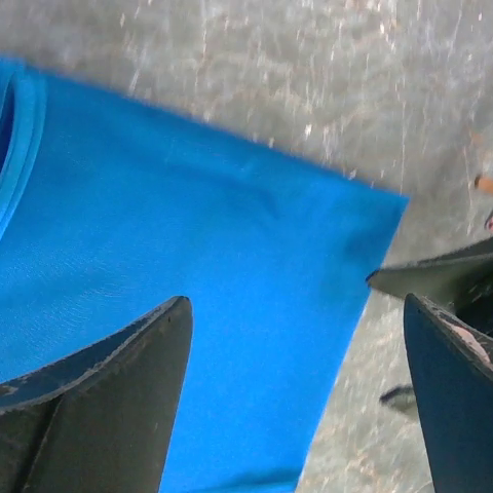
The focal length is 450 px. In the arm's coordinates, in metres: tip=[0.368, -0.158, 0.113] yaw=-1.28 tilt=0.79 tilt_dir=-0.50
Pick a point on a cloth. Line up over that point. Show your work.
Cloth: at (131, 210)
Where the gripper would land: (178, 227)
Gap right in the image ≈ -0.022 m
Gap up in the image ≈ 0.013 m
Image right, in the arm's axes = (cos(yaw), sin(yaw)) = (cos(-1.28), sin(-1.28)) = (0.287, -0.958)
Image up, in the arm's axes = (-sin(yaw), cos(yaw)) = (0.958, 0.287)
Move = gap right × image right + gap up × image up = -0.022 × (0.287, -0.958) + 0.013 × (0.958, 0.287) = (0.006, 0.025) m
Target = tip + move = (0.368, -0.158) + (0.006, 0.025) = (0.374, -0.133) m
Distance to move = √(0.006² + 0.025²) = 0.026 m
Lined up already (within 0.02 m)? 0.026 ≥ 0.02, so no
